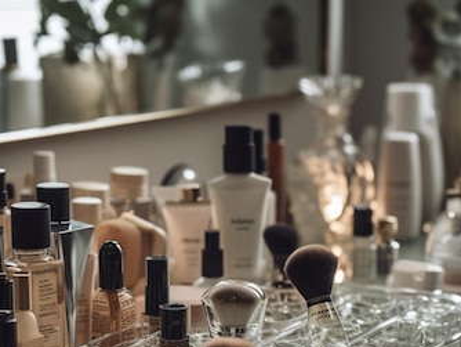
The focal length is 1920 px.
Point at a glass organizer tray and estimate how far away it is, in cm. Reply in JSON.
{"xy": [389, 340], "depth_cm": 123.4}
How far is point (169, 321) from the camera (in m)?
1.150
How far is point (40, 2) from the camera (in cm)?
137.6
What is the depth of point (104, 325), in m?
1.210
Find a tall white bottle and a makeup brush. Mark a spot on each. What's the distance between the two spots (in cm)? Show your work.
Tall white bottle: pixel (240, 206), depth ≈ 137.3 cm
Makeup brush: pixel (322, 311), depth ≈ 116.2 cm
Gap in the image plane ≈ 8.6 cm
Depth gap = 137.3 - 116.2 = 21.1 cm
Straight-line distance = sqrt(gap in the image plane^2 + depth gap^2) = sqrt(8.6^2 + 21.1^2) = 22.8 cm
